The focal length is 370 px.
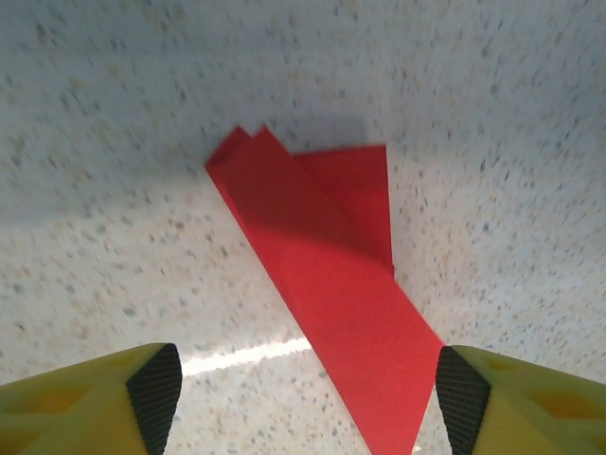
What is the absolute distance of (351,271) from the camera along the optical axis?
16.1cm

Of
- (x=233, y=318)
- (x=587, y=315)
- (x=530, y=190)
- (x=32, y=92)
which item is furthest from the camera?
(x=587, y=315)

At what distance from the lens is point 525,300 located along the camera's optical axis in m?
0.205

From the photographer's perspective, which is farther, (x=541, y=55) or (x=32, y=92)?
(x=541, y=55)

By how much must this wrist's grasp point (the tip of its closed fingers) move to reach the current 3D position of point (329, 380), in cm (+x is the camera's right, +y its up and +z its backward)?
(1.2, -4.1, -8.8)

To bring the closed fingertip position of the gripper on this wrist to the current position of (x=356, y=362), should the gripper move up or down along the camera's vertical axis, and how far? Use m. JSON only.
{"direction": "down", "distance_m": 0.029}

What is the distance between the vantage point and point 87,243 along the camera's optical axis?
0.141m

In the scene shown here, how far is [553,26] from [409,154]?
98 millimetres

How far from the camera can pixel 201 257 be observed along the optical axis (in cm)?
15.3

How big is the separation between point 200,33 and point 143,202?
0.222 feet

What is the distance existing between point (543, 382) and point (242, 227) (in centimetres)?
11.3

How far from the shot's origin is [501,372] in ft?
0.243

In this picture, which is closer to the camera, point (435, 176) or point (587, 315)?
point (435, 176)

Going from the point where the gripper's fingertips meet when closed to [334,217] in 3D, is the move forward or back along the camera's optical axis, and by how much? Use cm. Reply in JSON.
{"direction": "forward", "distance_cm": 6.2}

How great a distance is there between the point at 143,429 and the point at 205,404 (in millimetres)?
98

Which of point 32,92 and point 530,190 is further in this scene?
point 530,190

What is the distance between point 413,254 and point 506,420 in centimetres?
12.0

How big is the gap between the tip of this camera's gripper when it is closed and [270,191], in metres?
0.074

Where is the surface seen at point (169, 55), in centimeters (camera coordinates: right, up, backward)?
(-5.0, 6.4, -13.7)

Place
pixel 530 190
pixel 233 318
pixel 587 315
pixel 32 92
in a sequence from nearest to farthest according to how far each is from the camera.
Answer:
pixel 32 92, pixel 233 318, pixel 530 190, pixel 587 315

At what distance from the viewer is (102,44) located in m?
0.130

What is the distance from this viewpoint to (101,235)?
0.465 ft

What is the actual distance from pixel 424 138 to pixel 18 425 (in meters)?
0.168

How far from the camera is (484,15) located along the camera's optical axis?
16.7 cm

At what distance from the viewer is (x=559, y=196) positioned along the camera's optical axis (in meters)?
0.198

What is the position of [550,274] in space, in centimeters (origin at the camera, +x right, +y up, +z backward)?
(14.0, -2.7, -20.7)

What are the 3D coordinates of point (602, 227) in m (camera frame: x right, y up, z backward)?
(0.173, 0.000, -0.211)
